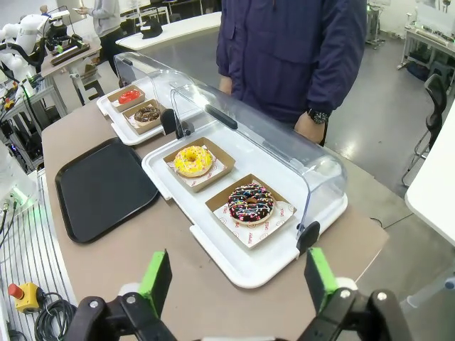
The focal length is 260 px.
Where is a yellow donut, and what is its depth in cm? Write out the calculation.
Position in the image: (193, 160)
Opposite edges: (174, 161), (212, 161)
Span in pixels = 212 - 174 = 38 px
Physical span ≈ 9.3 cm
Distance from the camera = focal length · physical span / span in pixels = 260 · 9.3 / 38 = 63.6 cm
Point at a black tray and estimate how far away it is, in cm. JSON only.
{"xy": [103, 186], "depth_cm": 64.4}
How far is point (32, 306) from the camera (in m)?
0.514
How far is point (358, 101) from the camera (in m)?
2.244
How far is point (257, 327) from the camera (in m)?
0.374
